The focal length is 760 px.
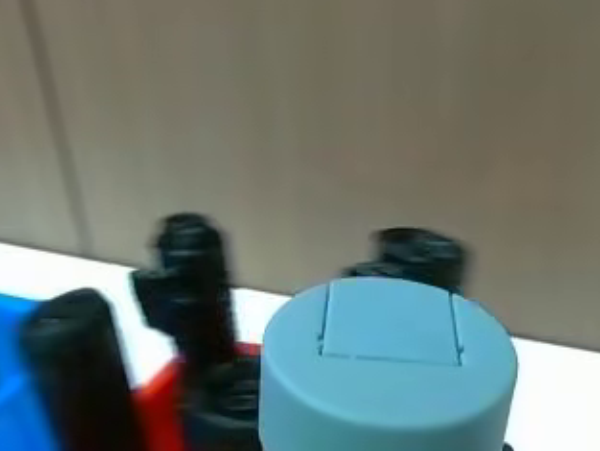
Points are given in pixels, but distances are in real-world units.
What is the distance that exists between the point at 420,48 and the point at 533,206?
13.1 centimetres

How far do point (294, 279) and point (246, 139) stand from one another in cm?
12.4

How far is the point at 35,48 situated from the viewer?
0.647 m

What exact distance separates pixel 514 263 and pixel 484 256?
0.074ft

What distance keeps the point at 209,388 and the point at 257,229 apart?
0.364 meters

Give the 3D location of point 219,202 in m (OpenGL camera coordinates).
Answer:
(-0.065, 0.019, -0.630)

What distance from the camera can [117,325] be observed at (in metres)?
0.318

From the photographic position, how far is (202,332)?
393mm

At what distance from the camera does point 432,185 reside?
535 millimetres

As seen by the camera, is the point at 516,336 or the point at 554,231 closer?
the point at 554,231

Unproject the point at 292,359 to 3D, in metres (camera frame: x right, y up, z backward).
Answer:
(-0.001, -0.023, -0.129)

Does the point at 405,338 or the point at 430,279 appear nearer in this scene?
the point at 405,338

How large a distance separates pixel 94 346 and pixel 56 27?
39.8 centimetres

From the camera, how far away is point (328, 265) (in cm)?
60.9

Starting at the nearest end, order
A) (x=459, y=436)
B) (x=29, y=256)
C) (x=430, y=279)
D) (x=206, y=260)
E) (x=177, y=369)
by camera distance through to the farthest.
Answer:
(x=459, y=436) → (x=430, y=279) → (x=206, y=260) → (x=177, y=369) → (x=29, y=256)

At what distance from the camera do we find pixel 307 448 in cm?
12.2

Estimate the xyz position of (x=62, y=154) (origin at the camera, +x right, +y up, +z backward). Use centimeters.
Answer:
(-21.0, 6.3, -68.6)

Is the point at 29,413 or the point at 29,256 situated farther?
the point at 29,256

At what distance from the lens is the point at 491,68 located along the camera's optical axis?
1.577 ft

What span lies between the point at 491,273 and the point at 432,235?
0.205 m

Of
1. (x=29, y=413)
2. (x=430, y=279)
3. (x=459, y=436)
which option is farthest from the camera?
(x=29, y=413)

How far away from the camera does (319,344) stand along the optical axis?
134 mm

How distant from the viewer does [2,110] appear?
695mm
